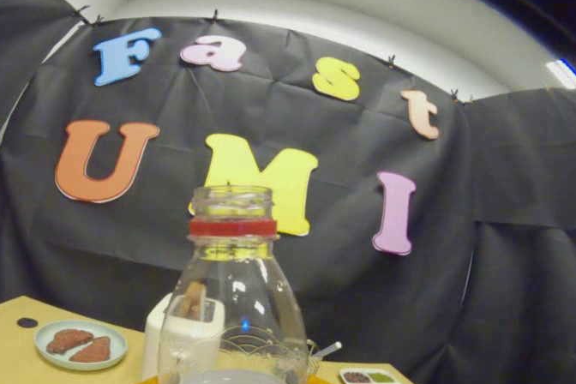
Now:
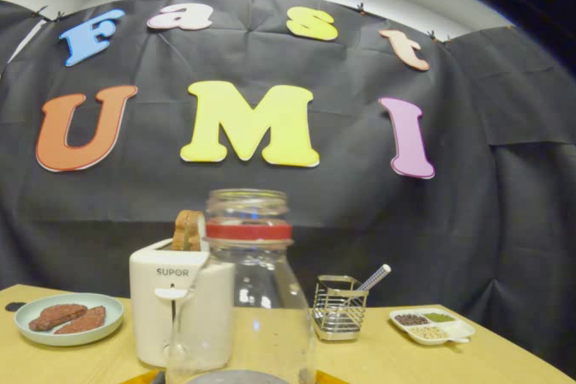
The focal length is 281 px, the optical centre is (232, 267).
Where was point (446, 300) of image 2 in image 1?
[395, 360]
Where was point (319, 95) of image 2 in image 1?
[323, 163]
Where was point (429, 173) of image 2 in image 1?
[405, 250]
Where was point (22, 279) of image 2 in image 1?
[30, 294]
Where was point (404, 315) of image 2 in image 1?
[352, 373]
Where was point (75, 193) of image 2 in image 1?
[89, 224]
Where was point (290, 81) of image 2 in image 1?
[300, 145]
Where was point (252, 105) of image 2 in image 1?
[260, 167]
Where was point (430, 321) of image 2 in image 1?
[372, 381]
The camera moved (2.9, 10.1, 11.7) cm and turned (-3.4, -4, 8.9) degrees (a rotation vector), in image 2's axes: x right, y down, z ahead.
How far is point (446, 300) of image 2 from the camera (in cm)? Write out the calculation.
Match in image 1: (395, 360)
Lens distortion: too large to triangulate
Depth ≈ 67.4 cm
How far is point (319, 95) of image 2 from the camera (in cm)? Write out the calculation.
Match in image 1: (323, 163)
Lens distortion: too large to triangulate
Depth ≈ 61.4 cm
